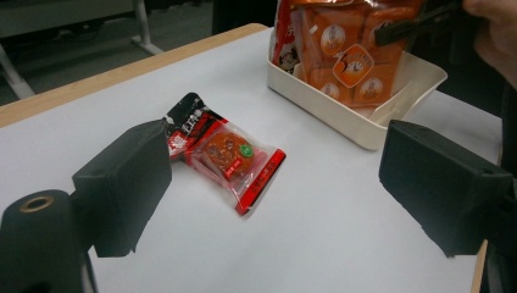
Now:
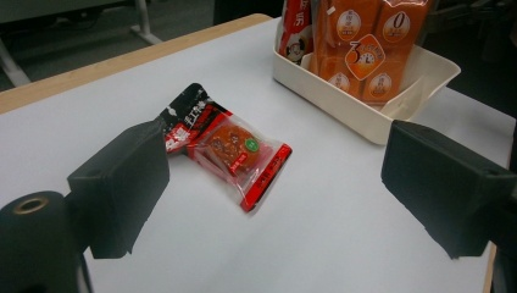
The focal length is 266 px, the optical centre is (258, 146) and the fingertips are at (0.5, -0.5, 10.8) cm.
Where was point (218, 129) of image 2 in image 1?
[214, 136]
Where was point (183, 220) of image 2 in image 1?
[180, 223]
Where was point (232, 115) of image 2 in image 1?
[227, 122]
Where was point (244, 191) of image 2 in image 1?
[239, 195]
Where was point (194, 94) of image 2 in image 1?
[191, 103]
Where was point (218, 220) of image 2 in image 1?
[214, 223]
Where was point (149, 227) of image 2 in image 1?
[148, 231]
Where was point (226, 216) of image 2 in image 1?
[222, 220]
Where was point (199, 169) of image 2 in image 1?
[196, 174]
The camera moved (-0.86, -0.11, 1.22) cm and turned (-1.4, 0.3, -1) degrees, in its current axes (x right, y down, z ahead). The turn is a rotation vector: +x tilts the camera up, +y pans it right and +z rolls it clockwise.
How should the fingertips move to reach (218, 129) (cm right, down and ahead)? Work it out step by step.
Same point in image 1: (214, 136)
Lens distortion: small
With the camera's turn undone = (214, 136) rotated by (1.4, -0.3, 1) degrees = (213, 129)
Shift in x = 213 − 218 = -5 px, too small to triangulate
Depth ≈ 30.9 cm
Right of the camera = (x − centre x) × depth / focal length = (218 − 258) × 30.9 / 266 = -4.6 cm
Down from the camera = (y − centre y) × depth / focal length = (129 − 146) × 30.9 / 266 = -2.0 cm
Offset = (right, down, depth) − fingertips = (-4.6, -2.0, 30.9) − (0.5, -0.5, 10.8) = (-5.1, -1.5, 20.1) cm
Between the fingers? no
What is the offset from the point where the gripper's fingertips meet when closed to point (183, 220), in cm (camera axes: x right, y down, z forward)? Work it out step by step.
Same point in image 1: (180, 223)
Lens distortion: small
With the camera's turn undone = (180, 223) rotated by (1.4, -0.3, 1) degrees = (178, 215)
Shift in x = 178 − 183 = -5 px, too small to triangulate
Depth ≈ 25.1 cm
Right of the camera = (x − centre x) × depth / focal length = (183 − 258) × 25.1 / 266 = -7.1 cm
Down from the camera = (y − centre y) × depth / focal length = (220 − 146) × 25.1 / 266 = 7.0 cm
Offset = (right, down, depth) − fingertips = (-7.1, 7.0, 25.1) − (0.5, -0.5, 10.8) = (-7.6, 7.5, 14.3) cm
Between the fingers? no
